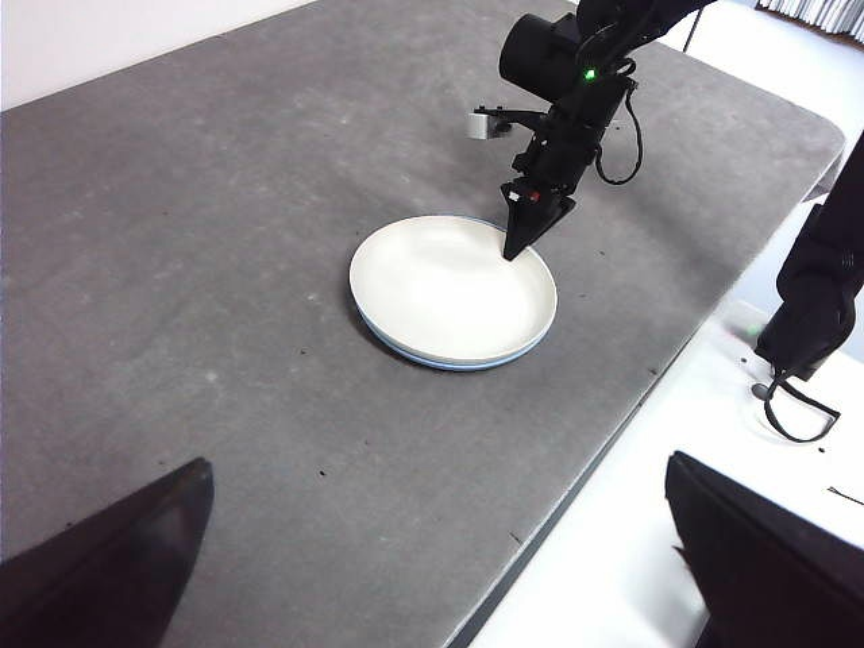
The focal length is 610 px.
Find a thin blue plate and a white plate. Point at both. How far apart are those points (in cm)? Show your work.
Thin blue plate: pixel (446, 367), depth ≈ 55.7 cm
White plate: pixel (446, 290), depth ≈ 61.3 cm
Difference across the image ≈ 7.3 cm
Depth difference = 61.3 - 55.7 = 5.6 cm
Total distance = sqrt(difference across the image^2 + depth difference^2) = sqrt(7.3^2 + 5.6^2) = 9.2 cm
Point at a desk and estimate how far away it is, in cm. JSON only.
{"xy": [161, 272], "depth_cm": 60.4}
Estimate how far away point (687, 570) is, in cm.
46.5
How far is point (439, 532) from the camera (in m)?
0.465
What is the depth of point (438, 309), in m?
0.596
